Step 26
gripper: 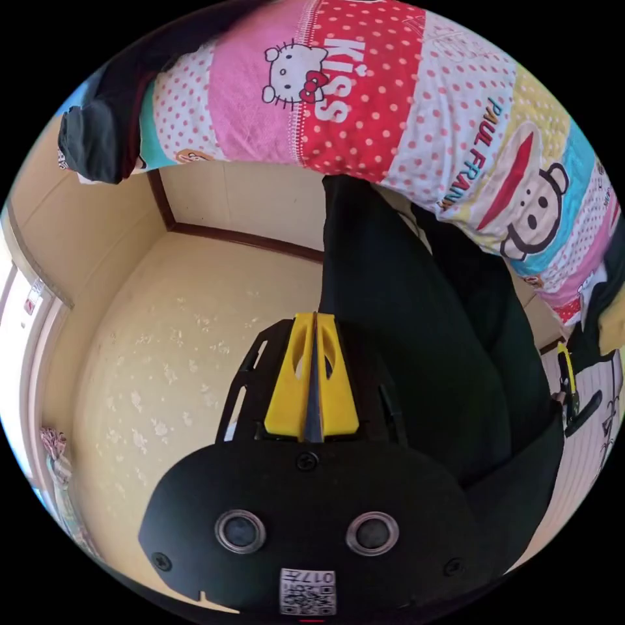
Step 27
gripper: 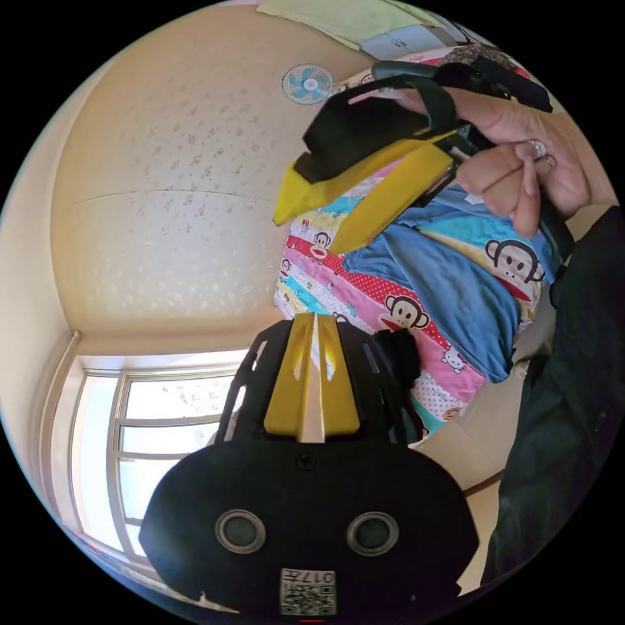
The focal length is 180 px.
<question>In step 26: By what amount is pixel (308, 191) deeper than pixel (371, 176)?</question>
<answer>~60 cm.</answer>
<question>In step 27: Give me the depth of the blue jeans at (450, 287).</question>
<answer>~54 cm.</answer>
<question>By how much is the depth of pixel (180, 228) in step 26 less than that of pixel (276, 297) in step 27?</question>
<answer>92 cm.</answer>
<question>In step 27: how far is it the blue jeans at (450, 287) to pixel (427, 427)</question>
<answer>~59 cm.</answer>
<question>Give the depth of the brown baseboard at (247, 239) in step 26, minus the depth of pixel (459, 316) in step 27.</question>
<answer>61 cm.</answer>
